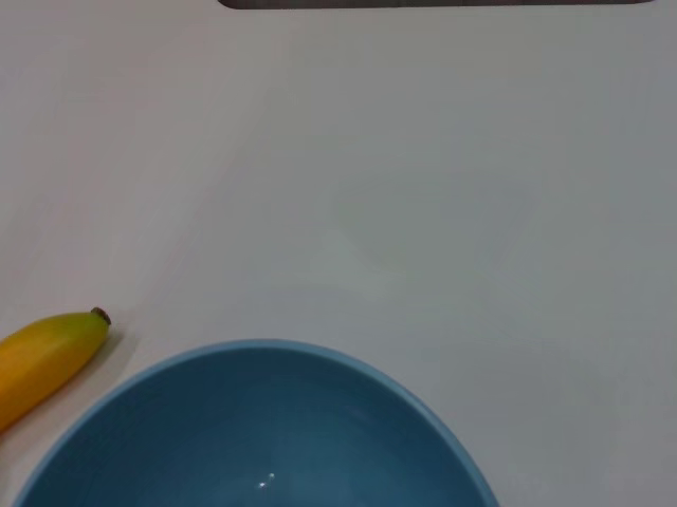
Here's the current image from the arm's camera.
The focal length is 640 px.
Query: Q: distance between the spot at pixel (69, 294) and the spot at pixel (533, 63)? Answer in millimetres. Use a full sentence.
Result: The spot at pixel (69, 294) and the spot at pixel (533, 63) sit about 306 millimeters from each other.
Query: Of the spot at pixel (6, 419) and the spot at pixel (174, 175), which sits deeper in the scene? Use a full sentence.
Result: Between the spot at pixel (6, 419) and the spot at pixel (174, 175), the greater distance from the camera belongs to the spot at pixel (174, 175).
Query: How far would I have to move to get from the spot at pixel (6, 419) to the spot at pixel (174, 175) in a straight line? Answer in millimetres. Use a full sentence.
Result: Taking depth into account, the spot at pixel (6, 419) and the spot at pixel (174, 175) are 174 millimeters apart.
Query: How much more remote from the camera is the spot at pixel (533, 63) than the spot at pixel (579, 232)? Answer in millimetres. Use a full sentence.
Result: The camera's distance to the spot at pixel (533, 63) is greater than its distance to the spot at pixel (579, 232) by 74 millimeters.
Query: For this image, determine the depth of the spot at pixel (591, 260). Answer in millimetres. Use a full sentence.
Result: Seen from the camera, the spot at pixel (591, 260) lies at a depth of 295 millimeters.
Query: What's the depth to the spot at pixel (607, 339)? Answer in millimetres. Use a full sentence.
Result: In camera coordinates, the spot at pixel (607, 339) has a depth of 272 millimeters.
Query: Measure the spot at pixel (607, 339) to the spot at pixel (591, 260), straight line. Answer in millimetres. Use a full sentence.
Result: From the spot at pixel (607, 339) to the spot at pixel (591, 260) it is 40 millimeters.
